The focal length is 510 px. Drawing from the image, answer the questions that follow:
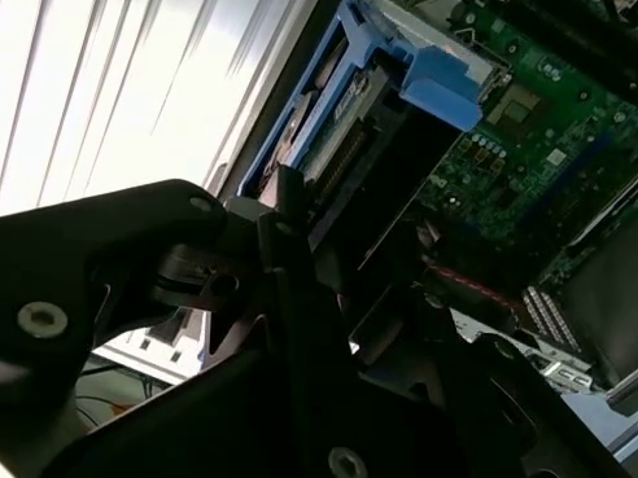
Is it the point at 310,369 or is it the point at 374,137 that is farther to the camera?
the point at 374,137

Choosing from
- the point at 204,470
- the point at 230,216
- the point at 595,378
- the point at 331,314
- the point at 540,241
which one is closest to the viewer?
the point at 204,470

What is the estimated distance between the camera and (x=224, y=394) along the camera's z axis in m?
0.074

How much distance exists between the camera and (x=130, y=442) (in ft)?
0.200

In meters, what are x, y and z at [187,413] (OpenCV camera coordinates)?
(-0.018, 0.024, 0.068)

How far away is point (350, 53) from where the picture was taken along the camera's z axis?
16.1cm

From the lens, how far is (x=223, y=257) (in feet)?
0.345

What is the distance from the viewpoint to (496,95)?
0.432 meters

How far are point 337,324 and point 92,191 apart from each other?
0.471 meters

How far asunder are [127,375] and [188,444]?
167.0 centimetres

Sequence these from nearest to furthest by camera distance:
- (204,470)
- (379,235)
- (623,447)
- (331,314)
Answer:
(204,470) → (331,314) → (379,235) → (623,447)

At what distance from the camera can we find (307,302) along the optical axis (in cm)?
9.3

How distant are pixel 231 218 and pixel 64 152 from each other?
1.422 ft

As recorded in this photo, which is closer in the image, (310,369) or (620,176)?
(310,369)

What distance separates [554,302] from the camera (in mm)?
516

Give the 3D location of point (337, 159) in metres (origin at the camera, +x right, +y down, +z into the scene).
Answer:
(0.005, -0.021, 0.139)

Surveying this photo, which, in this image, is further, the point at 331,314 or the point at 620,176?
the point at 620,176

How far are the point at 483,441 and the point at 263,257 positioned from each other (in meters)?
0.052

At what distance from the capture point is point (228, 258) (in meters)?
0.106

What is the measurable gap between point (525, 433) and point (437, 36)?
22.8cm

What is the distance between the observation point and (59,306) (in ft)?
0.230

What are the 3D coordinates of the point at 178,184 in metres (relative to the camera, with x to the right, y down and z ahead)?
(-0.031, -0.012, 0.111)

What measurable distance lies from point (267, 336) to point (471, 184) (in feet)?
1.371
